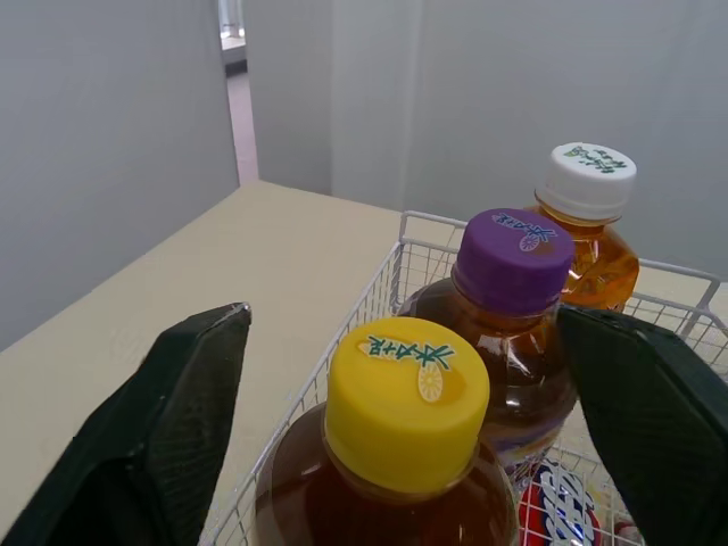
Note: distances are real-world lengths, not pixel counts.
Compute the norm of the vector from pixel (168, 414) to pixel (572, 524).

26.5 cm.

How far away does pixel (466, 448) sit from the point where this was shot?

7.5 cm.

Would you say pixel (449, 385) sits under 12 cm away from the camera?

Yep.

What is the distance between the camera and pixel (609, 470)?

8.3 cm.

